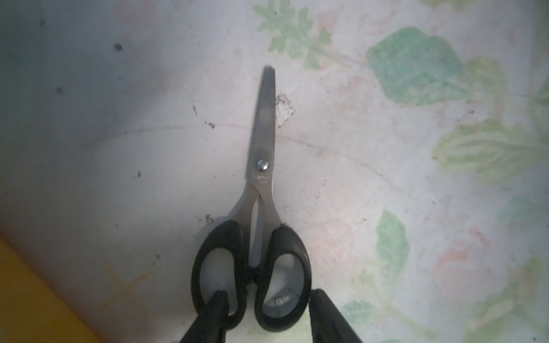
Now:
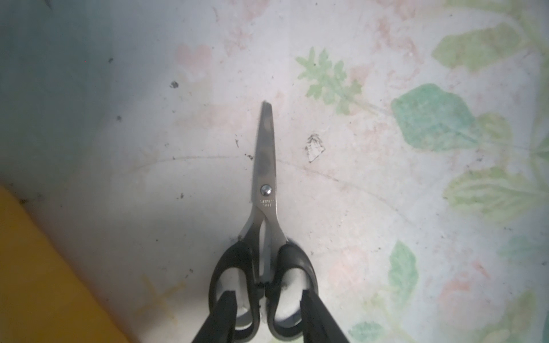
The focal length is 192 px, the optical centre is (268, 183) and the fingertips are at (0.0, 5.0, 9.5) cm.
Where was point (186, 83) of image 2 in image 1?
[131, 45]
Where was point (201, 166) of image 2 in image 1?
[157, 139]
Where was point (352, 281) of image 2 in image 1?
[337, 258]
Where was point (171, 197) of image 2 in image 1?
[128, 177]
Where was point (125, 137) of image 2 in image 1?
[69, 112]
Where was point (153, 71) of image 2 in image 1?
[92, 34]
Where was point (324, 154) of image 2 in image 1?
[294, 117]
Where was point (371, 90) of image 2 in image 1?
[343, 39]
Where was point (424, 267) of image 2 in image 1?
[416, 237]
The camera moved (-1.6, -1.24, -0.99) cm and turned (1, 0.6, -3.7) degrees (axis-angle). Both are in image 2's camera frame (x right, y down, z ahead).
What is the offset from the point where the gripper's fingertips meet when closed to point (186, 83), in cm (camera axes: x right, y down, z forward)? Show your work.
In image 1: (131, 45)
Lens distortion: small
With the camera's turn undone = (131, 45) rotated by (-1, -0.6, 3.7) degrees = (139, 41)
Disparity in x = 139 - 186 = -47 px
Pixels from centre = 139 - 268 = -129 px
Depth = (focal length · move right - pixels from centre · move ahead) / disparity = (192 · (-1.6) - (-129) · (-0.99)) / (-47) = (-307.2 - 127.71) / (-47) = -434.91 / (-47) = 9.3 cm
Right of the camera ≈ -4.0 cm
Down from the camera ≈ -4.5 cm
From the fingertips = (right, down, depth) - fingertips = (-4.0, -4.5, 9.3) - (0.0, 5.0, 9.5) = (-4.0, -9.5, -0.2) cm
Between the fingers? no
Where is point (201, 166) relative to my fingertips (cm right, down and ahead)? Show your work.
In image 1: (157, 139)
Lens distortion: small
With the camera's turn undone = (157, 139) rotated by (-1, -0.6, 3.7) degrees = (158, 135)
Disparity in x = 158 - 201 = -43 px
Pixels from centre = 158 - 268 = -110 px
Depth = (focal length · move right - pixels from centre · move ahead) / disparity = (192 · (-1.6) - (-110) · (-0.99)) / (-43) = (-307.2 - 108.9) / (-43) = -416.1 / (-43) = 9.7 cm
Right of the camera = (x - centre x) · depth / focal length = (201 - 268) · 9.7 / 192 = -3.4 cm
Down from the camera = (y - centre y) · depth / focal length = (166 - 183) · 9.7 / 192 = -0.9 cm
From the fingertips = (right, down, depth) - fingertips = (-3.4, -0.9, 9.7) - (0.0, 5.0, 9.5) = (-3.4, -5.9, 0.2) cm
Between the fingers? no
